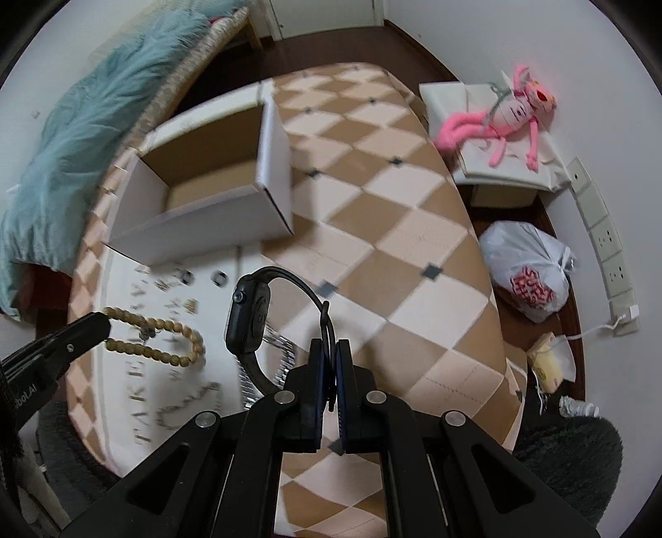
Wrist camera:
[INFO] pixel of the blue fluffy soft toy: not found
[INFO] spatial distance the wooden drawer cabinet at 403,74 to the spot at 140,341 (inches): not visible
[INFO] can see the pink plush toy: 1
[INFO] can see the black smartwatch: 1
